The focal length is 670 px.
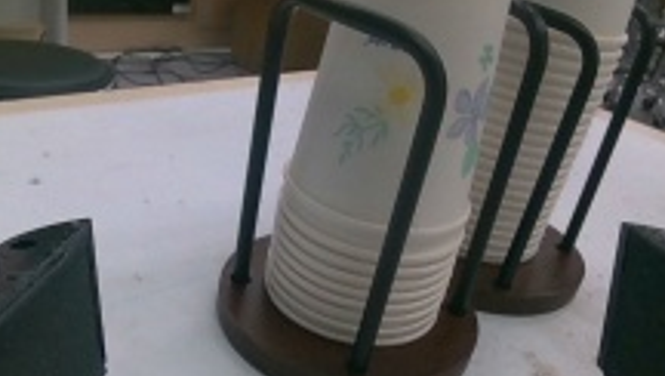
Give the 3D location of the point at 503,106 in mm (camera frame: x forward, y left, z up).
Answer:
(291, -71, 34)

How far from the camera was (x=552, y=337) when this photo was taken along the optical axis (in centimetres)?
29.6

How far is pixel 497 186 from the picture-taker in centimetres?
25.6

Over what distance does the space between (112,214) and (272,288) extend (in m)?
0.11

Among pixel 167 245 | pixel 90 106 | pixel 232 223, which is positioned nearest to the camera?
pixel 167 245

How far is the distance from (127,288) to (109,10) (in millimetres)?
2620

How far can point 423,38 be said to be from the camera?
18.5cm

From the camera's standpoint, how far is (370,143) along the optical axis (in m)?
0.22

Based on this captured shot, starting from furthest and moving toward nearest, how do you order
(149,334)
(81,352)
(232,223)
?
(232,223)
(149,334)
(81,352)

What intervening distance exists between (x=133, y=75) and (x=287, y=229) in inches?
95.53

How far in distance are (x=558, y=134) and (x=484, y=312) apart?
0.281 ft

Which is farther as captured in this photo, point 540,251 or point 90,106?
point 90,106

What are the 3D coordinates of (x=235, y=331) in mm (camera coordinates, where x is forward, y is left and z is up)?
(242, 36, -53)

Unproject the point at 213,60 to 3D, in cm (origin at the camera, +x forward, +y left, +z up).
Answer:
(287.5, 50.8, 53.6)

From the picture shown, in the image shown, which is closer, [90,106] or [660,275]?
[660,275]

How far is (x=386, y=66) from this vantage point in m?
0.21

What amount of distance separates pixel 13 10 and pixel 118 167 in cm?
173.4

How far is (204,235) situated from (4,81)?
0.89 meters

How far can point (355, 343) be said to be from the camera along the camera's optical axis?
0.23 metres

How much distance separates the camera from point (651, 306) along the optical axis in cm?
9.6

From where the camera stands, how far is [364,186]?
0.22 metres

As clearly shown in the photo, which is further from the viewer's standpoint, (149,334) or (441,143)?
(149,334)

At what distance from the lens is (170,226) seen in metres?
0.32
